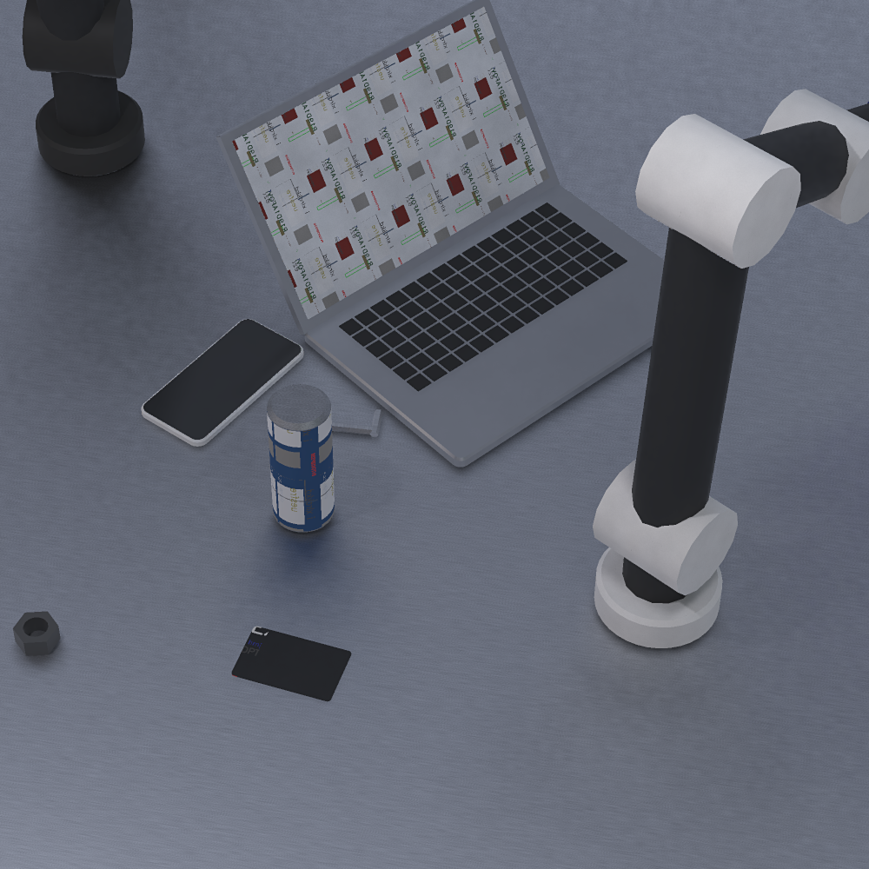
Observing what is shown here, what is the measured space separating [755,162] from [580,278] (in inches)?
23.98

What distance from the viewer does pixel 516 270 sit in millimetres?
2294

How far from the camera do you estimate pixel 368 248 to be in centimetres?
226.6

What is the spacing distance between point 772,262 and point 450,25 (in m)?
0.38

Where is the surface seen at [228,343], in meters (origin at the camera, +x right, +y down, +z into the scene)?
(-0.189, -0.083, 2.231)

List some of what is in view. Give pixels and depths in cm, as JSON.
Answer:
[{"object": "phone", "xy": [222, 382], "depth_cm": 219.6}, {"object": "laptop", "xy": [441, 239], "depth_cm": 231.1}]

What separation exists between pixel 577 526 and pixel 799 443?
0.733ft

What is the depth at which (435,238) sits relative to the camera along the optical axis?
2.31 meters

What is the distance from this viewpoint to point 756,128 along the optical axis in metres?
2.46

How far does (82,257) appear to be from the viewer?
7.617 feet

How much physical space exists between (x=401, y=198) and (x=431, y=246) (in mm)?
56

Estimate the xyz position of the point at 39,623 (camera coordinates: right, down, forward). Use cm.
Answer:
(-32.4, 15.5, 200.2)

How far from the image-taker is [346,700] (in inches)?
77.19

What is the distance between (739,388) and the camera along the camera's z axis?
220.8 centimetres

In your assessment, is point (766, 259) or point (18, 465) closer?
point (18, 465)

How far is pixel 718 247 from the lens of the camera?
1699mm

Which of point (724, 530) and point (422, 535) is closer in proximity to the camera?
point (724, 530)

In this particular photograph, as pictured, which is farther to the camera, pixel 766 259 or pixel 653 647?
pixel 766 259
